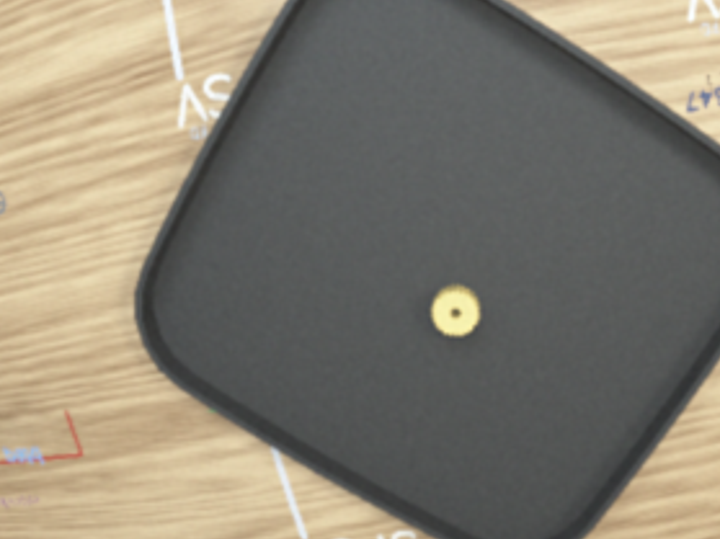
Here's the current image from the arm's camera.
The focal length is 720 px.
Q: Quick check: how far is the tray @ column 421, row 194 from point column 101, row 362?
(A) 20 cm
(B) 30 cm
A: (A) 20 cm
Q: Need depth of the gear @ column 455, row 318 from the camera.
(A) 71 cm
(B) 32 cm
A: (B) 32 cm
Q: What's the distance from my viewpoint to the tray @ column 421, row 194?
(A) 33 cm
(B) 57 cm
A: (A) 33 cm
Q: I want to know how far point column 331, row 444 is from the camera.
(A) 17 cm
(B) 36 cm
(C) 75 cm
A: (B) 36 cm
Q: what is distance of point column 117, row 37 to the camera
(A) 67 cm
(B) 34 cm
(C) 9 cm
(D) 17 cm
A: (B) 34 cm
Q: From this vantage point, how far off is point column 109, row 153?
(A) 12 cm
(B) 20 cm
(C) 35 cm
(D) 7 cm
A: (C) 35 cm
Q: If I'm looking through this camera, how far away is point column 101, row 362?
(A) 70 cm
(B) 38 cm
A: (B) 38 cm
